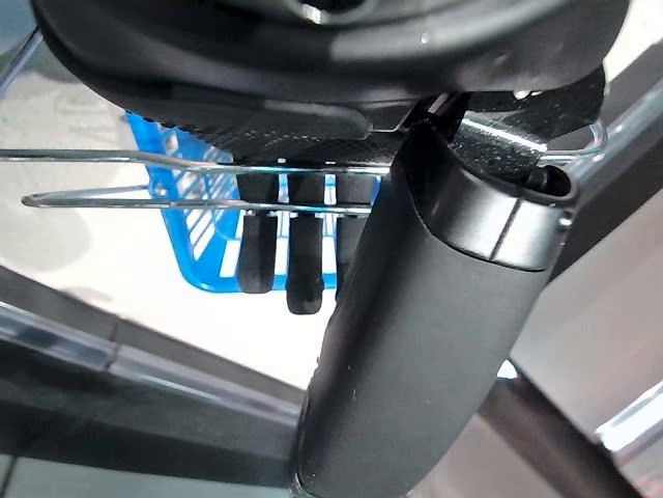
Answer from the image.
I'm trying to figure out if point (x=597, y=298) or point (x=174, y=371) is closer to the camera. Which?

Point (x=174, y=371)

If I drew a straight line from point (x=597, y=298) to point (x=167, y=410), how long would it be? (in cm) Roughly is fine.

About 110 centimetres

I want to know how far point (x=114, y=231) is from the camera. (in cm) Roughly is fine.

About 67 centimetres

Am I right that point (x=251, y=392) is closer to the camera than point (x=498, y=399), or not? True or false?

True

